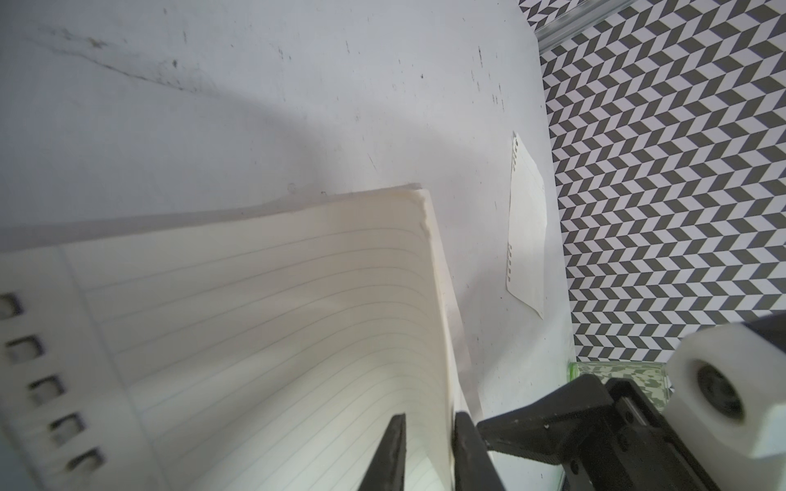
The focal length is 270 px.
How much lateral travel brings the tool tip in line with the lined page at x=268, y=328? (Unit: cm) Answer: 5.3 cm left or so.
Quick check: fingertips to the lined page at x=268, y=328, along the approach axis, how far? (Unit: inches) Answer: 0.7 in more.
